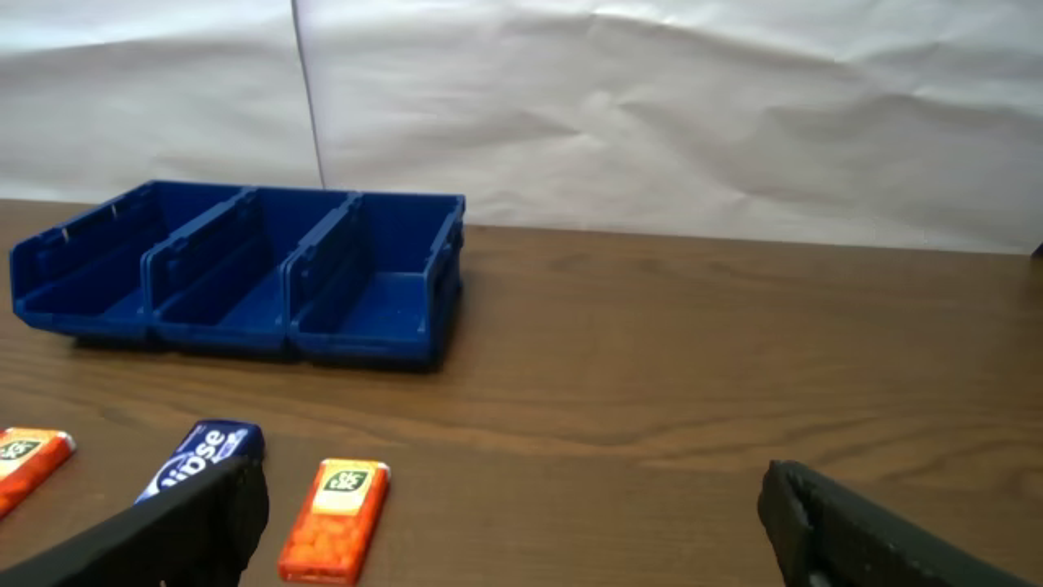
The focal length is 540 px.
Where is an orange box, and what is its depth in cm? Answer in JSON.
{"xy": [323, 551], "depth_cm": 25.2}
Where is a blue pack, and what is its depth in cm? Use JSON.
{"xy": [222, 439], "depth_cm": 29.7}
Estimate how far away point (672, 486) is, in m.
0.30
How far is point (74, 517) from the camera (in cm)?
27.9
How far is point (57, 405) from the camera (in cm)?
35.2
